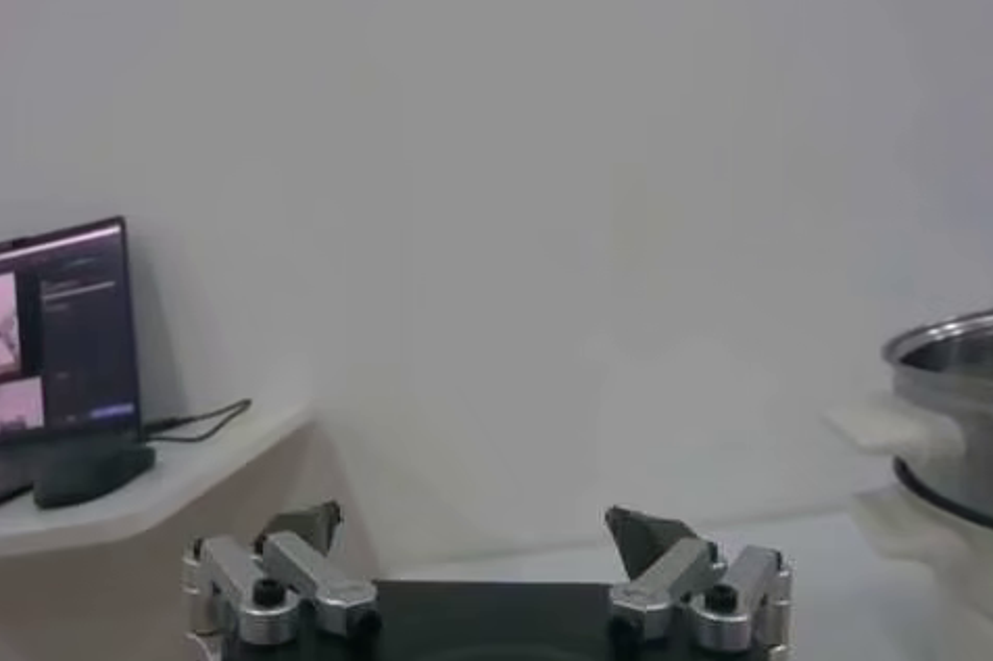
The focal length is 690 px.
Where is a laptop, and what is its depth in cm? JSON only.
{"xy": [9, 382], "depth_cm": 80.7}
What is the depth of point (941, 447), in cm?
35.0
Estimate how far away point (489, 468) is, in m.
0.77
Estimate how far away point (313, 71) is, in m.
0.76
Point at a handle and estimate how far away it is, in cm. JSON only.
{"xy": [902, 530], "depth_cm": 38.5}
